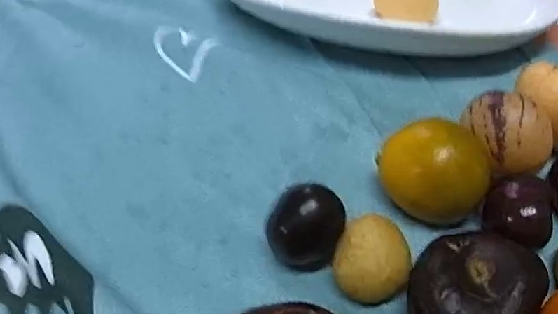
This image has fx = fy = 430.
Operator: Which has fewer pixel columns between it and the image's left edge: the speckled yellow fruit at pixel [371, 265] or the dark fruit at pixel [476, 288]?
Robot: The speckled yellow fruit
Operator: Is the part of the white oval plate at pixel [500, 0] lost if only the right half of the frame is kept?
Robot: No
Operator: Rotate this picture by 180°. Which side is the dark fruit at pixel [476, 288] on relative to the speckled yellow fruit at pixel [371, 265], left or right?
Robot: Left
